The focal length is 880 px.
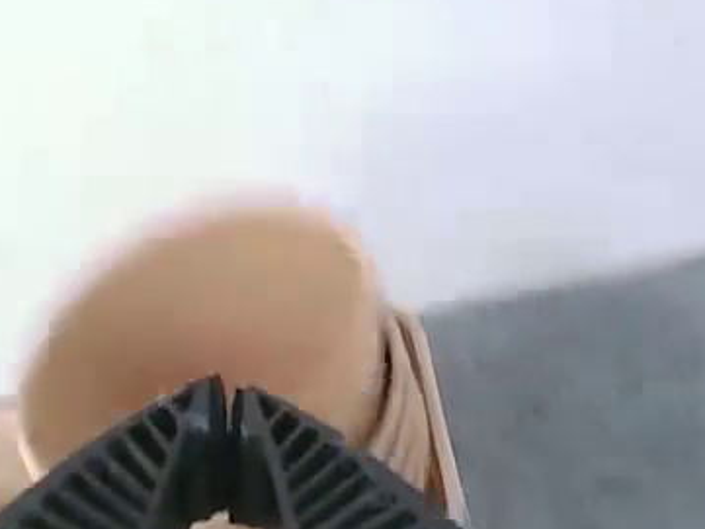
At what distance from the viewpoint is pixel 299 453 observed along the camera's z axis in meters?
0.116

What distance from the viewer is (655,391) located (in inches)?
14.00

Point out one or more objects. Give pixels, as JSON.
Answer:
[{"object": "paper cups", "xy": [200, 299]}]

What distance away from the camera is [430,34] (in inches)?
13.25

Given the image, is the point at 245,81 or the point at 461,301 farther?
the point at 461,301

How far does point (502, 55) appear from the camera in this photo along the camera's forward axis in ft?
1.144

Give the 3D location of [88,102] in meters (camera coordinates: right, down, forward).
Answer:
(-0.105, -0.065, 0.344)

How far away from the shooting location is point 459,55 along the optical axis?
345mm

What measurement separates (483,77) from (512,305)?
10.7cm

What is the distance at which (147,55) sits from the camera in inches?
12.98

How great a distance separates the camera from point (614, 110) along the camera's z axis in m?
0.375

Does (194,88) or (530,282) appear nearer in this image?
(194,88)

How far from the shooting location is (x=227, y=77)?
1.119ft

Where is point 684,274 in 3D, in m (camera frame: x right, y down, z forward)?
(0.141, 0.004, 0.389)

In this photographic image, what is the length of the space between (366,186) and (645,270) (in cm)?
12.7

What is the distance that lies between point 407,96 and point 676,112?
0.374 ft

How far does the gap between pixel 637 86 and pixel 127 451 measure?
1.019 feet

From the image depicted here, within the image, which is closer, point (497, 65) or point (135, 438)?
point (135, 438)
